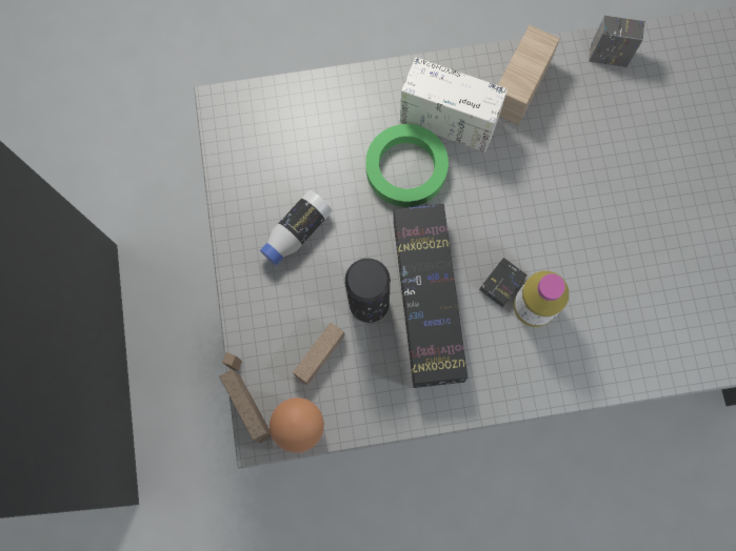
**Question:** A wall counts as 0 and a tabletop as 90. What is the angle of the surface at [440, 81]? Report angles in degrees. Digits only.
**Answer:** 90

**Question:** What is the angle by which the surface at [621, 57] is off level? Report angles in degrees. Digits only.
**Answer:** 90

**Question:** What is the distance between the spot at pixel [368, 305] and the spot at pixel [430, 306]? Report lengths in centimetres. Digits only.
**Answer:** 10

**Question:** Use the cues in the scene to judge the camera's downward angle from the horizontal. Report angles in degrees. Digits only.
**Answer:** 76

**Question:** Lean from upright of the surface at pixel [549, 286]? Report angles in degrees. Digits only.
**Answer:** 90

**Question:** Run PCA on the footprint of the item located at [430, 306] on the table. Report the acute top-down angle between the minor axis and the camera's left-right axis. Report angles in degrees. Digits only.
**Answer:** 2

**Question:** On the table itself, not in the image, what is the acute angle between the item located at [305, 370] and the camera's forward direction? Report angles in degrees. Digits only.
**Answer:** 40

